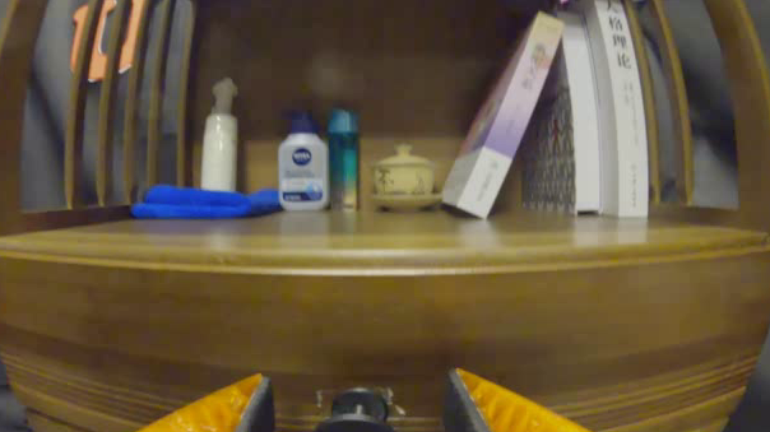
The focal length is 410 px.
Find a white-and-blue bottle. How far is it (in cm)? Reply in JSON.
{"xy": [302, 167], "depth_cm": 49.2}
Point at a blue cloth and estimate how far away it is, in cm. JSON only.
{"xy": [200, 201], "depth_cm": 40.0}
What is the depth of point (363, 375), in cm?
18.5
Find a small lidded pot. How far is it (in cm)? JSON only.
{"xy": [404, 177], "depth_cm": 44.7}
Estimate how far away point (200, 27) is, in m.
0.52
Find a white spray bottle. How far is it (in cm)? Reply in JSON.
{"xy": [221, 151], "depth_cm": 49.2}
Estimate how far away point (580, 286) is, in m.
0.18
